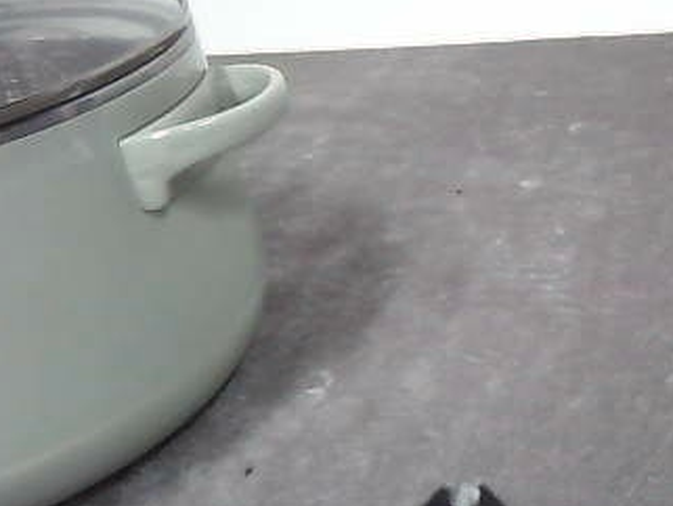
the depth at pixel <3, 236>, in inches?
roughly 11.2 in
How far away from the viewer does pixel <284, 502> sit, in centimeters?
roughly 32.2 cm
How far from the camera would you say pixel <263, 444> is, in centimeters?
roughly 35.3 cm
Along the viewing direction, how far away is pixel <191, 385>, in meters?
roughly 0.341 m
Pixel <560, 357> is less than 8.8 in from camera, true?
no
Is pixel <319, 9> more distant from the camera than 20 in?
yes
